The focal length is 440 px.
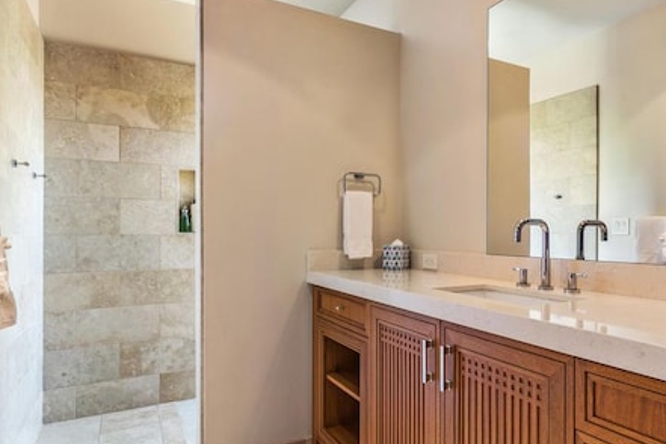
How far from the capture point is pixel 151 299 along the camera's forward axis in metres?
3.20

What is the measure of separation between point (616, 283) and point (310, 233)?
4.60 feet

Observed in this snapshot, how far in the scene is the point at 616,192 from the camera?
141 centimetres

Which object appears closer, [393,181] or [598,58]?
[598,58]

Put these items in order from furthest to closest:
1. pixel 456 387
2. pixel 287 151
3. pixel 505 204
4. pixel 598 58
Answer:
pixel 287 151, pixel 505 204, pixel 598 58, pixel 456 387

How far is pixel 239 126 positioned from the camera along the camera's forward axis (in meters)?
2.15

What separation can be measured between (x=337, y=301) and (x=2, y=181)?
58.8 inches

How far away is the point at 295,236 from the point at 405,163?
2.52ft

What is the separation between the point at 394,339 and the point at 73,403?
247 cm

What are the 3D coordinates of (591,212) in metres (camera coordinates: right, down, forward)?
(0.94, -0.04, 1.50)

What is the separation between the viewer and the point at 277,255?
221 cm

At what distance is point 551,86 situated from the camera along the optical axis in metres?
1.68

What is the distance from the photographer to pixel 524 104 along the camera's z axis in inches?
70.8

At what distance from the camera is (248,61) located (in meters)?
2.18

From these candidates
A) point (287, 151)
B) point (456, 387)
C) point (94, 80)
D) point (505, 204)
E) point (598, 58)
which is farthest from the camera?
point (94, 80)

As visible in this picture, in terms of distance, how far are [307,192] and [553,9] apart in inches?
53.6

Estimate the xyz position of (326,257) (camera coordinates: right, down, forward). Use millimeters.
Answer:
(-22, 188, 2303)

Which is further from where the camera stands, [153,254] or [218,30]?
[153,254]

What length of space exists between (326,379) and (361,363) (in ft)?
1.40

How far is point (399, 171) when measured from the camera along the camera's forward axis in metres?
2.52

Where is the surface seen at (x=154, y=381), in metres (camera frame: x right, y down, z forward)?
(-1.22, 1.11, 3.16)

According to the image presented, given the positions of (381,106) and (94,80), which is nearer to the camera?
(381,106)

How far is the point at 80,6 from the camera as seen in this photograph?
2.84 meters
